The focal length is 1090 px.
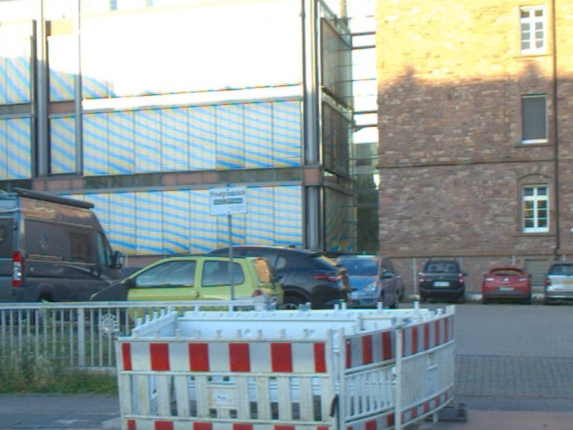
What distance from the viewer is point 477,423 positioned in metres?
11.2

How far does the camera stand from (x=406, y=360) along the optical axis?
10072 millimetres

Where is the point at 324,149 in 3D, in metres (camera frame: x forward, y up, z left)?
(52.31, 2.93, -1.77)

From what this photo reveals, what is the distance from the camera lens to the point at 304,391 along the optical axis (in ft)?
39.9

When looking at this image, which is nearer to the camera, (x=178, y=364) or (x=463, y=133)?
(x=178, y=364)

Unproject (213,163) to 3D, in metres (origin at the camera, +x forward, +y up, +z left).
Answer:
(52.46, 2.37, 3.57)

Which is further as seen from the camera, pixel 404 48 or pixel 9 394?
pixel 404 48

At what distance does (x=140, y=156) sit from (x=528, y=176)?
60.3 feet

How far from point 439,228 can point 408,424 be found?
38.8 meters

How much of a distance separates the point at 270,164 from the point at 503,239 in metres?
11.2

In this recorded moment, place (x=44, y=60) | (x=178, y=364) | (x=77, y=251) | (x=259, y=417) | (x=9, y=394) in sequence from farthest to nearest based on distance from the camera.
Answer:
(x=44, y=60) → (x=77, y=251) → (x=9, y=394) → (x=259, y=417) → (x=178, y=364)

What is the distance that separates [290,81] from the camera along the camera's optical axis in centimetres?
5174

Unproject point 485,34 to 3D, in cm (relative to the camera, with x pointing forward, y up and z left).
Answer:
(5014, 774, -891)

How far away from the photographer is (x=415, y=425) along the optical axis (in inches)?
469

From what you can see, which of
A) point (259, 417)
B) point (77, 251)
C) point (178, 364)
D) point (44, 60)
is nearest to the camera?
point (178, 364)

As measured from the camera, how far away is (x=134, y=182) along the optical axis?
53.6 metres

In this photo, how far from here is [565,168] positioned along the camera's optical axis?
48503 mm

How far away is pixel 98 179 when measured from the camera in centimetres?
5405

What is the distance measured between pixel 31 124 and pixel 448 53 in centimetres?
2098

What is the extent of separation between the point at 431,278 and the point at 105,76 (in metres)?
20.9

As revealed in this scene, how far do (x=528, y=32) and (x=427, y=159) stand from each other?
692 cm

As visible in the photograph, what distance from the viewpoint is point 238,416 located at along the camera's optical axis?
12025 millimetres

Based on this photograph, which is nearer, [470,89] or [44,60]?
[470,89]
